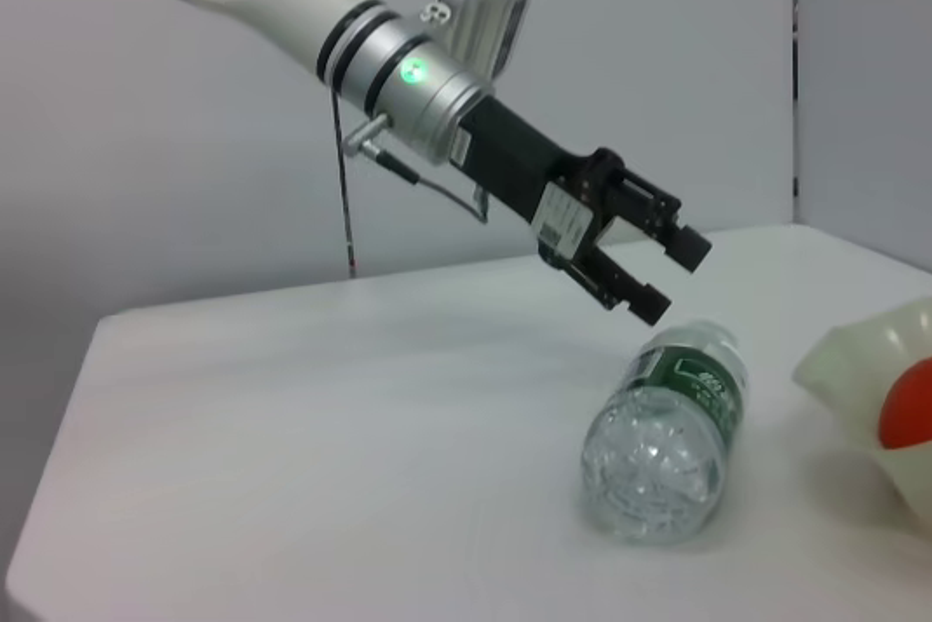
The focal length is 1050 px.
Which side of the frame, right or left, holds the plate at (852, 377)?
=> right
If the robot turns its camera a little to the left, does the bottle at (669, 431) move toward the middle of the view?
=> no
